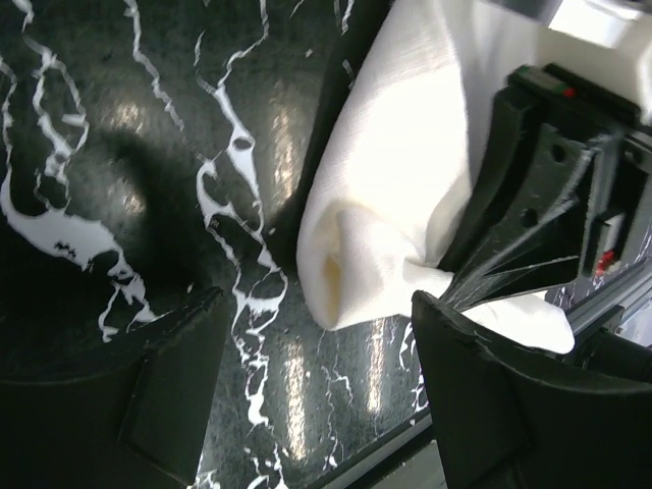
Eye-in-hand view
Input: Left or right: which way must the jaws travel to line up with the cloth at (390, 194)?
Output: right
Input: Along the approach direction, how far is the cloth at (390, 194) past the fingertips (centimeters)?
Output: ~5.7cm
